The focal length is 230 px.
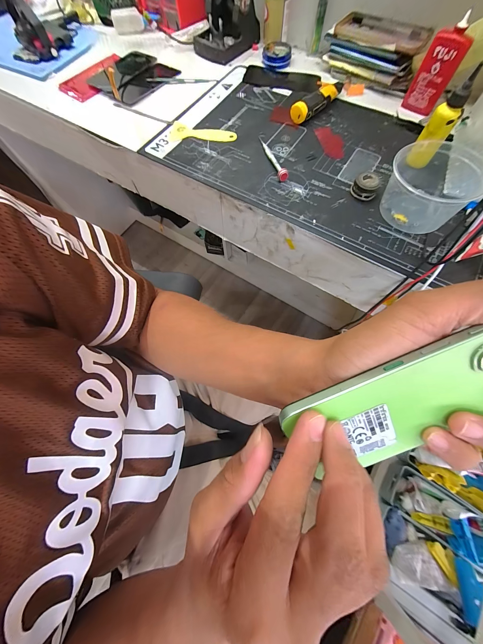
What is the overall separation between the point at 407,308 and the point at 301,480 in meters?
0.102

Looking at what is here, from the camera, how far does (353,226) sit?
356 millimetres

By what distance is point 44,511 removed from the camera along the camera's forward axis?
0.167 metres

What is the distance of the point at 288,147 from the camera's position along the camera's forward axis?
423 mm

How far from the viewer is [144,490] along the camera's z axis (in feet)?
0.905

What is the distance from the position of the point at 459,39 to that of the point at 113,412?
70.3 cm

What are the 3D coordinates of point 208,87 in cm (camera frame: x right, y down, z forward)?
(-7.0, -50.1, 49.9)

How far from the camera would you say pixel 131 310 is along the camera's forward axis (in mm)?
243

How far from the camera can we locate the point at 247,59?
1.740ft

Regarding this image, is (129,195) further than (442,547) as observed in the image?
Yes

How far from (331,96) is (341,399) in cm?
59.2

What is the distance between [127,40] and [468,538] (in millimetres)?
1340

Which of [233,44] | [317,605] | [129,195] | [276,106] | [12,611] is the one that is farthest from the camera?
[129,195]

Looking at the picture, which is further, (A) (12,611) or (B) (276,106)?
(B) (276,106)

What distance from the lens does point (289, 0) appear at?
473 mm

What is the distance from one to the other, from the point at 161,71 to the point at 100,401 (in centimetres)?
69.4

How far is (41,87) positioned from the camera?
0.490 metres

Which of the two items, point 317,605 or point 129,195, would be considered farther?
point 129,195

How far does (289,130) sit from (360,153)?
0.136 metres

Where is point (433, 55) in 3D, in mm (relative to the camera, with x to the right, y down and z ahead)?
(317, -440, 386)

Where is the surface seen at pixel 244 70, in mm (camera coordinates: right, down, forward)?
(6, -551, 511)

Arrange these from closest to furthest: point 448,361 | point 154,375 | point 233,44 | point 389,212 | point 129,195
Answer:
1. point 448,361
2. point 154,375
3. point 389,212
4. point 233,44
5. point 129,195

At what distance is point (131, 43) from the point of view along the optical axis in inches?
20.62
